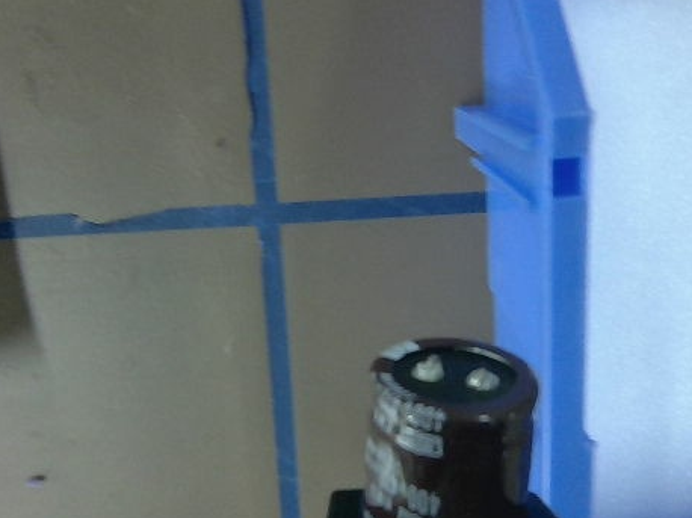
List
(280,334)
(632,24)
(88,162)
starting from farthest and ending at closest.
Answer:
(280,334)
(88,162)
(632,24)

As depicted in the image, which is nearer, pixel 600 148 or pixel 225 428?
pixel 600 148

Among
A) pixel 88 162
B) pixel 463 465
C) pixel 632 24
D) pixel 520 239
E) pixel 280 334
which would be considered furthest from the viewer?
pixel 280 334

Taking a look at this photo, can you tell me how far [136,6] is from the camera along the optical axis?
0.969 feet

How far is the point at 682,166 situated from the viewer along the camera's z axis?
0.31 m

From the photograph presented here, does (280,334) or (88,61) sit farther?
(280,334)

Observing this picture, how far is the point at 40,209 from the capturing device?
31.8cm

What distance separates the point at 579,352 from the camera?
214 mm

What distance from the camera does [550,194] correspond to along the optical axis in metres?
0.20

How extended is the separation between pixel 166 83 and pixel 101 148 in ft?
0.13

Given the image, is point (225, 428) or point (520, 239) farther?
point (225, 428)

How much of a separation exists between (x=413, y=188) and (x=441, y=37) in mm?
67

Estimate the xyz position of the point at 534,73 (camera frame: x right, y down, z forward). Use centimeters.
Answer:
(5.3, -5.3, 19.5)

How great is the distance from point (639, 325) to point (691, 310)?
0.085 ft

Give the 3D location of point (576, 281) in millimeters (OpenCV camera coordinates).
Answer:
(69, 7, 206)

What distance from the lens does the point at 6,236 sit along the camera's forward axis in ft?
1.05

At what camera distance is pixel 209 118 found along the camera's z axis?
0.31 m

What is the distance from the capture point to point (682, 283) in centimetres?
32.3

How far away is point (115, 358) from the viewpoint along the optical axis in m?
0.34

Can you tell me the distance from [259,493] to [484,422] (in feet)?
0.91

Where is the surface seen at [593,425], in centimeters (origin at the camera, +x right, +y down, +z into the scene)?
(12.4, 8.3, 34.2)

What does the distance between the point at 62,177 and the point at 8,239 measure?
0.04 m

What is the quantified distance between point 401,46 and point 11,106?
0.17m
